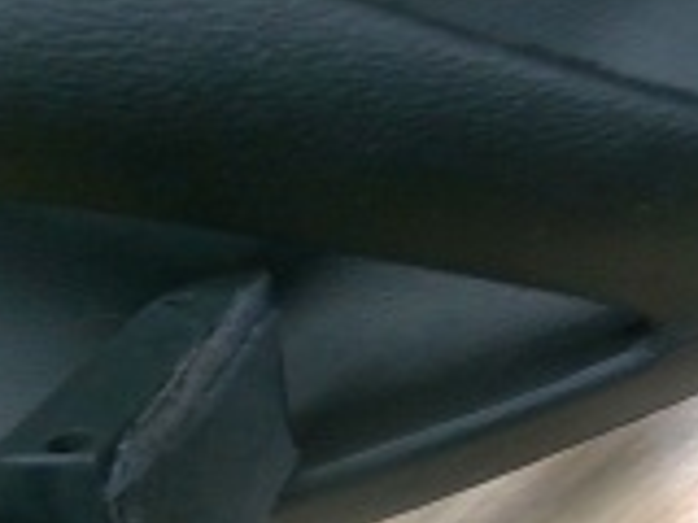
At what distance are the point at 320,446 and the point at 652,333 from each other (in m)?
0.040

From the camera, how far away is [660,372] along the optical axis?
107mm

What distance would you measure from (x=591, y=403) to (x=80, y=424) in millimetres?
58

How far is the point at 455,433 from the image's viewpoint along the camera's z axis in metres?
0.115

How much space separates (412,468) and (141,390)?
0.137 feet

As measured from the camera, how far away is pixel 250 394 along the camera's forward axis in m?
0.095

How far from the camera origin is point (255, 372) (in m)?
0.096

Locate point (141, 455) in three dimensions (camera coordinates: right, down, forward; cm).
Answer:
(-1.5, 1.5, 7.5)

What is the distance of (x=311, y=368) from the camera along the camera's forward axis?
10.8 centimetres

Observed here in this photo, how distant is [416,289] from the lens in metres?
0.114

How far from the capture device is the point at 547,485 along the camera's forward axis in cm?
12.8

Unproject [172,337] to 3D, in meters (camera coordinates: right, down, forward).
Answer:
(-0.015, 0.007, 0.091)

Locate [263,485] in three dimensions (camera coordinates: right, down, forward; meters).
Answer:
(-0.008, 0.023, 0.097)

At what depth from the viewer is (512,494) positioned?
0.128 metres

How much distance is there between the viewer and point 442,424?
4.55 inches

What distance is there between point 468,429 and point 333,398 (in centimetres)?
1.9
